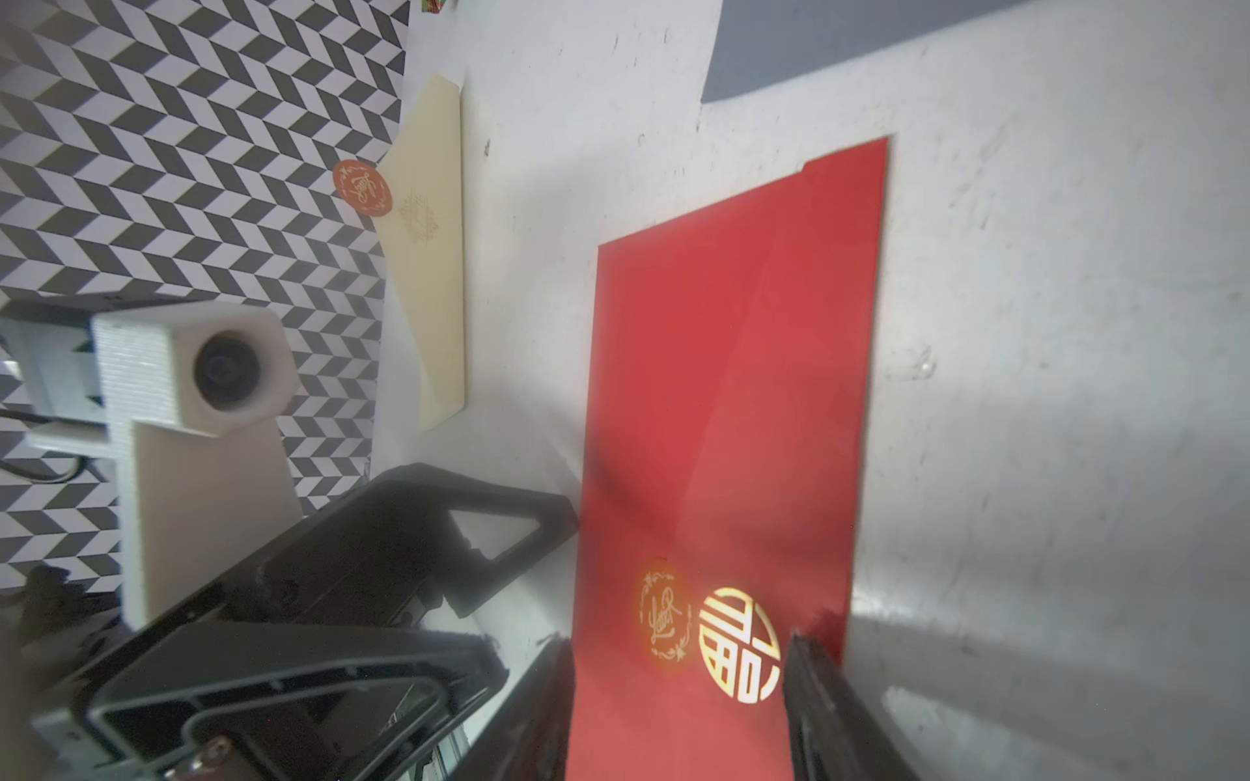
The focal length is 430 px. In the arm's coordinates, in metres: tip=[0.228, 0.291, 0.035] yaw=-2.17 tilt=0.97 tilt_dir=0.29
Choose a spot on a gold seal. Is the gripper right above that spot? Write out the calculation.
Gold seal: pixel (739, 646)
Where the gripper would land: (733, 624)
Error right in the picture ≈ 0.001 m
Error up in the picture ≈ -0.004 m
Picture right, in the arm's axes = (cos(yaw), sin(yaw)) = (cos(-2.17), sin(-2.17)) = (-0.564, -0.826)
Picture up, in the arm's axes = (-sin(yaw), cos(yaw)) = (0.826, -0.564)
Move = error right * picture right + error up * picture up = 0.001 * (-0.564, -0.826) + (-0.004) * (0.826, -0.564) = (-0.004, 0.001) m
New position = tip + move = (0.228, 0.291) + (-0.004, 0.001) = (0.224, 0.292) m
Length of the move = sqrt((-0.004)^2 + 0.001^2) = 0.004 m
Lined up (within 0.02 m)? 0.004 < 0.02, so yes
